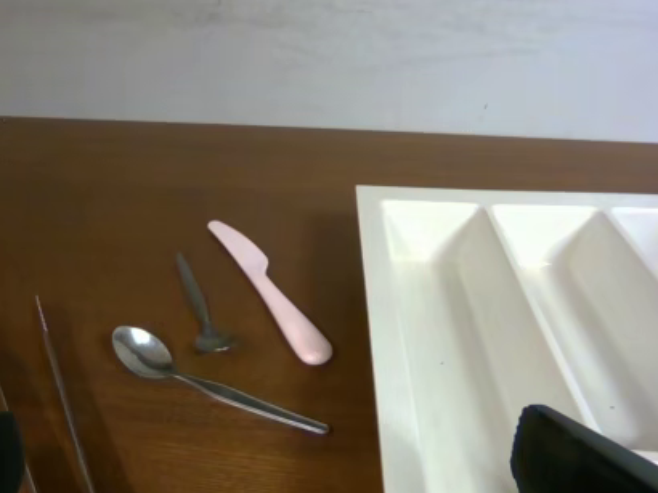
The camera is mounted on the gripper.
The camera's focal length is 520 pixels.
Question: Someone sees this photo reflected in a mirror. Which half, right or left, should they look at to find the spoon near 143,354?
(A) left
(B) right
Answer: B

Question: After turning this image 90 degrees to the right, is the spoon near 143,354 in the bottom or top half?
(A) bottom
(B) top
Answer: B

